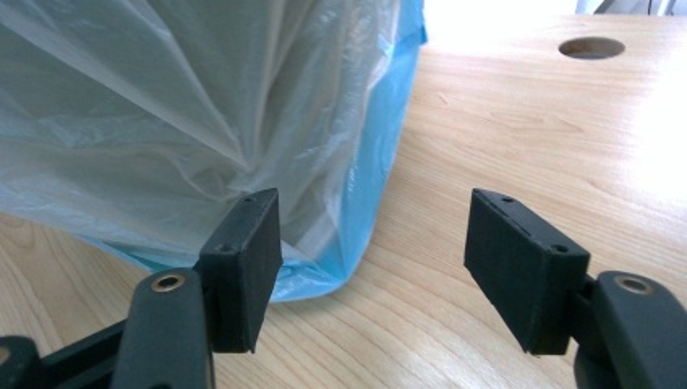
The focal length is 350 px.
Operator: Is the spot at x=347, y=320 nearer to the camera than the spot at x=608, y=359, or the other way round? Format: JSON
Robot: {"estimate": "spot at x=608, y=359"}
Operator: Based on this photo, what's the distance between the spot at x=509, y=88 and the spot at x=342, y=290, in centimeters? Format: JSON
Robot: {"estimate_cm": 22.2}
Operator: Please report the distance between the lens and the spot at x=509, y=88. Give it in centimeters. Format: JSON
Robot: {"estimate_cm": 28.8}
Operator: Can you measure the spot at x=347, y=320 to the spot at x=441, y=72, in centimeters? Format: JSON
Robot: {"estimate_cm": 25.8}
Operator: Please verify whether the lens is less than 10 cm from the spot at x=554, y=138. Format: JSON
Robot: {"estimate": false}
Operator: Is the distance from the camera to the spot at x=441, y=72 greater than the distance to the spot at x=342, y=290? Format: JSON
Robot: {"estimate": true}
